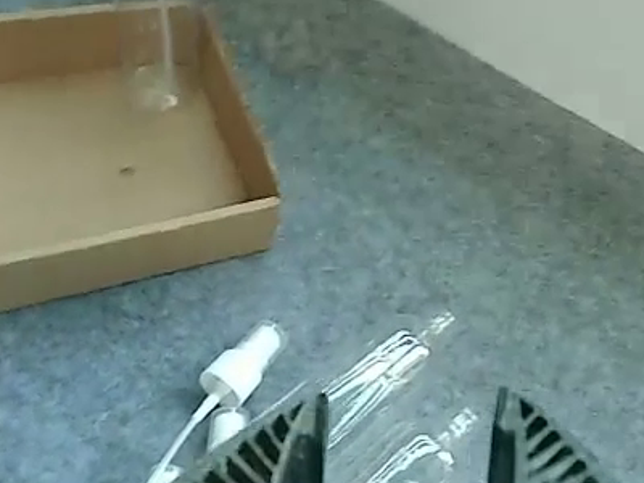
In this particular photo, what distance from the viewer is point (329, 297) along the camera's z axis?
1.231ft

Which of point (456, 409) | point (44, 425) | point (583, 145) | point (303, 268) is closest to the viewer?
point (44, 425)

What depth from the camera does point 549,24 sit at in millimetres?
453

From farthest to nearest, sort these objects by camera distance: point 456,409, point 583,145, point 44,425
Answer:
point 583,145
point 456,409
point 44,425

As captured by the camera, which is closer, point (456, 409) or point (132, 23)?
point (456, 409)

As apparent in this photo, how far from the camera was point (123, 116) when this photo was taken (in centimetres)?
42.1

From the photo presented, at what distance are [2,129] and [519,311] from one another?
29.1cm

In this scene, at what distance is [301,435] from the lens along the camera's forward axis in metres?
0.115

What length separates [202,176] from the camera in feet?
1.331

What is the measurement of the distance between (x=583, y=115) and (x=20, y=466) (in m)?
0.387

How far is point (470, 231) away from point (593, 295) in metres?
0.078

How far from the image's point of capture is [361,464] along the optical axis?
32.7cm

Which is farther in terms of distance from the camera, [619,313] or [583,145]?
[583,145]

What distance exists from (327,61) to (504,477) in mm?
397

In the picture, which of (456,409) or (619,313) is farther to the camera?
(619,313)

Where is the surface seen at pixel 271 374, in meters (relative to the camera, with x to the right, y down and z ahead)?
(-0.024, 0.063, 0.347)

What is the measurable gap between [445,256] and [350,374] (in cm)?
9.3

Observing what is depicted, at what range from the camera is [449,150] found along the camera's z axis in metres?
0.446

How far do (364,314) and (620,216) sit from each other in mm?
180

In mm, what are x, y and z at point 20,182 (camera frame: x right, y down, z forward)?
(-152, -29, 386)

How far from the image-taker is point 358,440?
0.333 metres

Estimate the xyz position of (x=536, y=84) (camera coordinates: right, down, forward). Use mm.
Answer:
(145, -106, 486)

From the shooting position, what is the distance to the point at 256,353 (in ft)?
1.093
